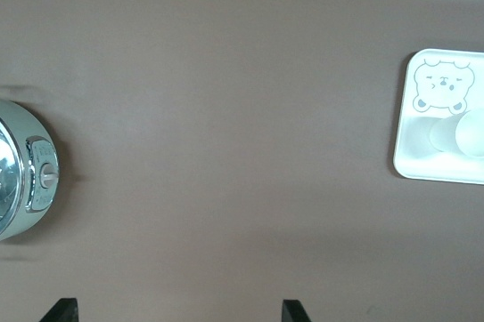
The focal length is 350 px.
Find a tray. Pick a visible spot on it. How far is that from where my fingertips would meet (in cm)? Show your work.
Where the fingertips would meet: pixel (179, 318), depth ~ 16.4 cm
Tray: pixel (435, 153), depth ~ 60.3 cm
Forward = object depth - fingertip depth = 60.3 - 16.4 = 43.9 cm
Right of the fingertips ~ 42.2 cm
Down from the fingertips ~ -12.3 cm
Total distance = sqrt(forward**2 + right**2 + down**2) = sqrt(43.9**2 + 42.2**2 + (-12.3)**2) = 62.1 cm
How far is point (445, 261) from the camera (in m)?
0.632
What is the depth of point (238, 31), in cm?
59.3
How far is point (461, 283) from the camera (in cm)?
63.6
